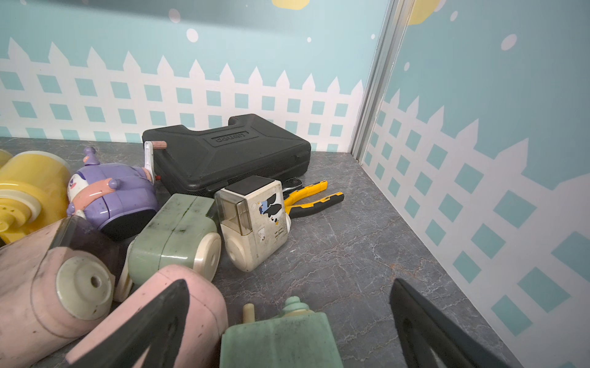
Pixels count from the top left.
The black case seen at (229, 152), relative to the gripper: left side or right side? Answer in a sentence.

The lateral correction needed for the black case seen at (229, 152) is to the left.

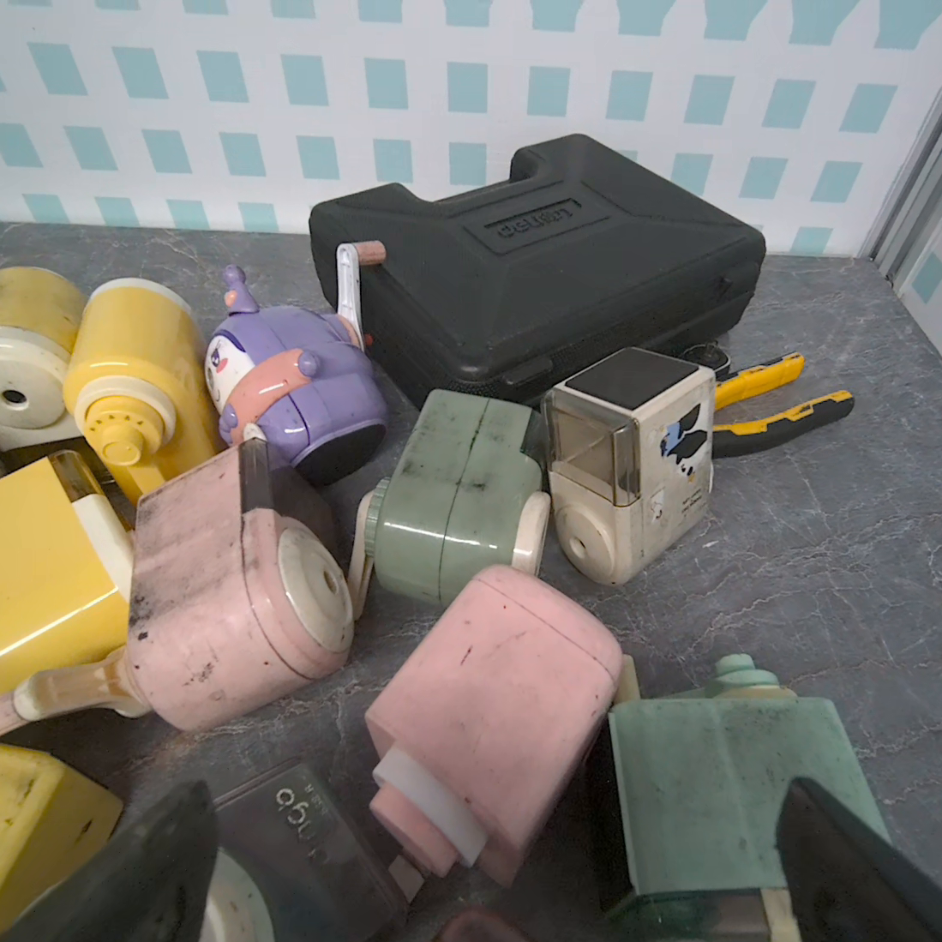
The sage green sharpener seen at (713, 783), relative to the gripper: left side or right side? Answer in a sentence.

The lateral correction needed for the sage green sharpener seen at (713, 783) is to the right.

